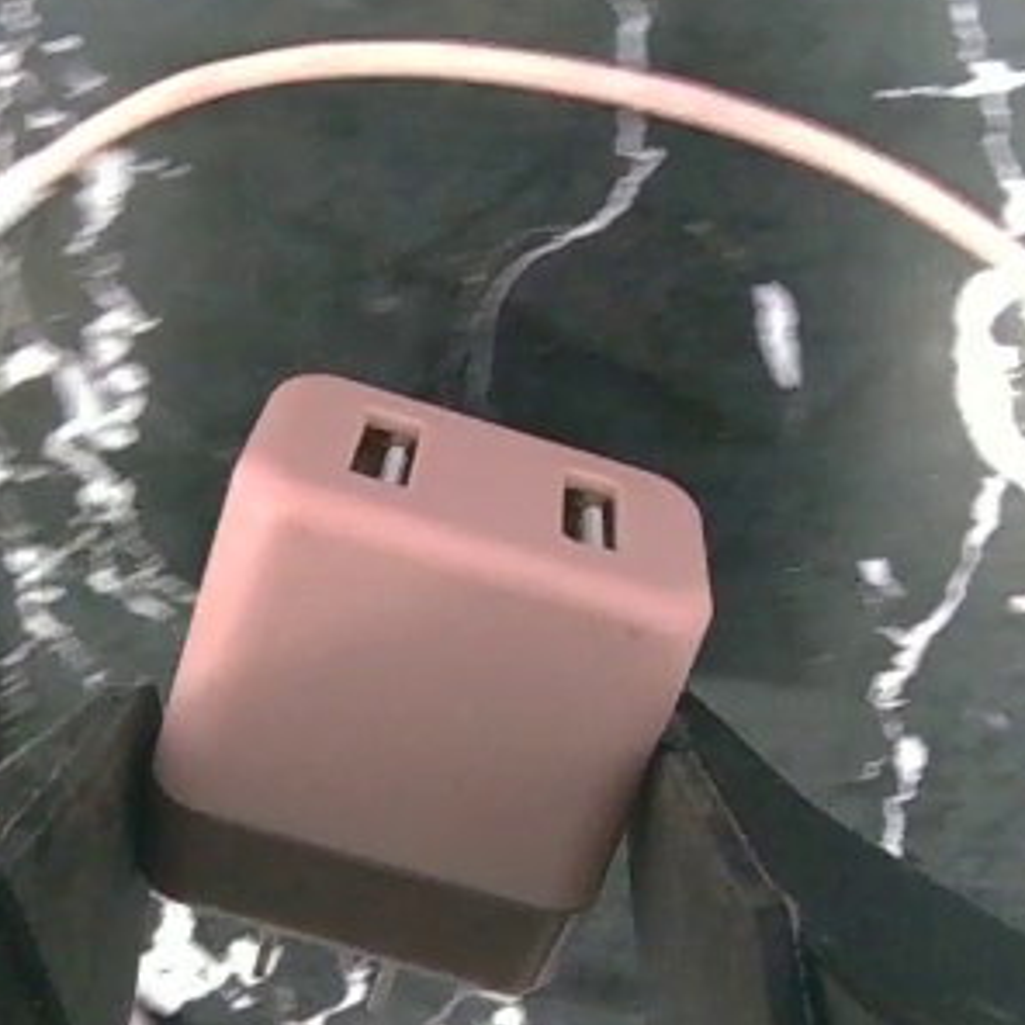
Operator: Tell me how far into the scene the brownish-pink charger plug seen at (451, 618) sits, measured from the camera.
A. 11.9 cm
B. 6.0 cm
Robot: A
Operator: To pick up the brownish-pink charger plug seen at (451, 618), how wide is it across?
A. 1.3 cm
B. 2.2 cm
C. 0.7 cm
D. 3.9 cm
Robot: D
